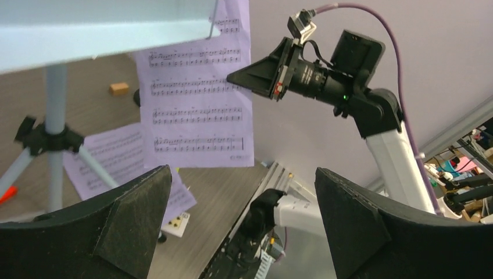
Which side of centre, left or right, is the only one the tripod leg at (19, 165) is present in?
left
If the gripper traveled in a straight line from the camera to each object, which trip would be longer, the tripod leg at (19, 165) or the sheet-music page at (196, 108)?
the sheet-music page
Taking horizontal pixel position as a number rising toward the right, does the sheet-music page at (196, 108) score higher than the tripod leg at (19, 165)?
yes
